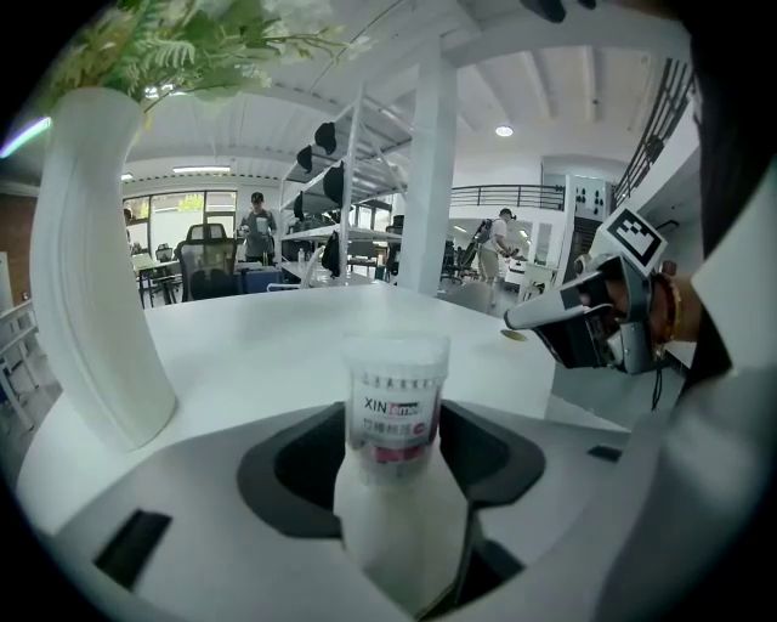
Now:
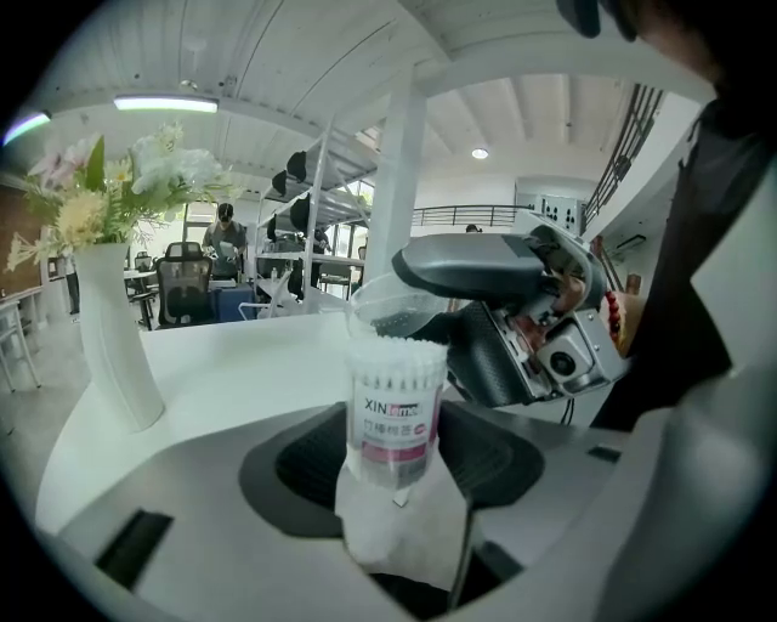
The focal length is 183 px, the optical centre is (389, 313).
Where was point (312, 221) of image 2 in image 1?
[347, 191]
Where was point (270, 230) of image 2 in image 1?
[297, 208]
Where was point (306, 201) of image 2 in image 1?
[340, 169]
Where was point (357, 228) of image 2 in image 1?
[378, 212]
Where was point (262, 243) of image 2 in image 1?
[286, 226]
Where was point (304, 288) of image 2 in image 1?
[339, 263]
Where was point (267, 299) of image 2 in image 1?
[296, 280]
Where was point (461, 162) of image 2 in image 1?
[485, 140]
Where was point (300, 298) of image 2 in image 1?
[335, 274]
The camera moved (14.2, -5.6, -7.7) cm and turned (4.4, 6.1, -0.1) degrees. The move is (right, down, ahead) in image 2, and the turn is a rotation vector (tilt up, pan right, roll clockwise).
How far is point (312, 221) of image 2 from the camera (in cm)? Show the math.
Match in image 1: (347, 191)
Lens distortion: too large to triangulate
Estimated depth ~ 101.7 cm
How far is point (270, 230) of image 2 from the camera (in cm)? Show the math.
Match in image 1: (297, 208)
Lens distortion: too large to triangulate
Estimated depth ~ 144.4 cm
